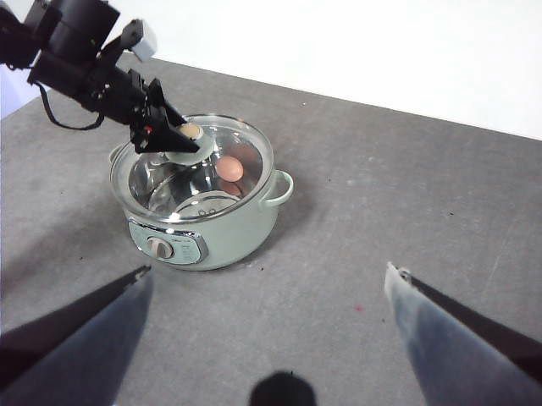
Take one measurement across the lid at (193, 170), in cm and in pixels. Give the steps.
Real span ≈ 23.8 cm
Endpoints: (122, 203), (265, 137)
Apparent span = √((265 − 122)² + (203 − 137)²) = 157 px
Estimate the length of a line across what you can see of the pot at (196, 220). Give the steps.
Real span ≈ 22.7 cm
Endpoints: (129, 224), (273, 162)
Apparent span = √((273 − 129)² + (224 − 162)²) = 157 px
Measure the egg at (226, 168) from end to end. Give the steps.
Real span ≈ 4.9 cm
Endpoints: (215, 168), (242, 168)
Apparent span = 242 − 215 = 27 px
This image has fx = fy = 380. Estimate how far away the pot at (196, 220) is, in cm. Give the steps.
Distance = focal length × real span ÷ apparent span = 380 × 22.7 ÷ 157 = 54.9 cm
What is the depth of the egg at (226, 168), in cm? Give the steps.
Distance = focal length × real span ÷ apparent span = 380 × 4.9 ÷ 27 = 69.0 cm
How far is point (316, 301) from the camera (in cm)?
55.9
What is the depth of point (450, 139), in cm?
80.0
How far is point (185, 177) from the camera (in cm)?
67.8
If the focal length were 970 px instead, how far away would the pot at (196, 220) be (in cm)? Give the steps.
Distance = focal length × real span ÷ apparent span = 970 × 22.7 ÷ 157 = 140.2 cm
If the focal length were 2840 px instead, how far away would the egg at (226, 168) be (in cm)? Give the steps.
Distance = focal length × real span ÷ apparent span = 2840 × 4.9 ÷ 27 = 515.4 cm
